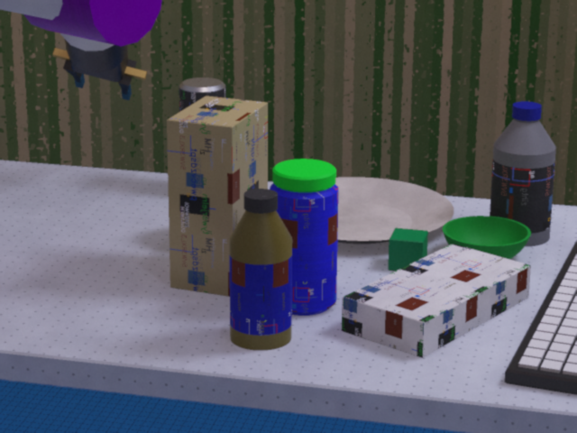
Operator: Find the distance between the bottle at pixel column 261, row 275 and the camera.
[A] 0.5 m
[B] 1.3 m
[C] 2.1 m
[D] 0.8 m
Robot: B
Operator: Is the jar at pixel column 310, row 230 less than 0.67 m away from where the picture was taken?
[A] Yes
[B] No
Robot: B
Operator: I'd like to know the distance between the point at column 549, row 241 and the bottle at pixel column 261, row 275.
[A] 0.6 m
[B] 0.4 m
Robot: B
